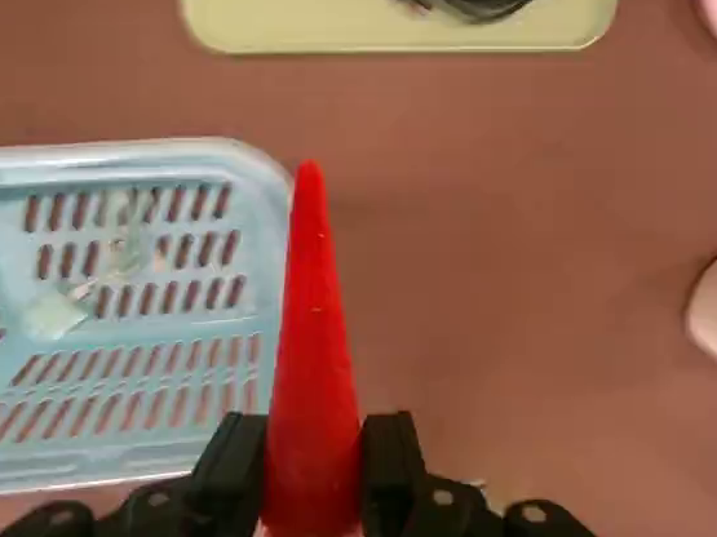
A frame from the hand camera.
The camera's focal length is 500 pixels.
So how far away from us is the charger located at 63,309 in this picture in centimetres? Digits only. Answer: 46.5
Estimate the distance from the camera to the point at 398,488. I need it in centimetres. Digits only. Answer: 10.6
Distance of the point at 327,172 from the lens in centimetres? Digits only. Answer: 47.7
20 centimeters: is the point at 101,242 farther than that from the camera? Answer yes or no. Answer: Yes
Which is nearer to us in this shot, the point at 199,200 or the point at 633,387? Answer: point at 199,200
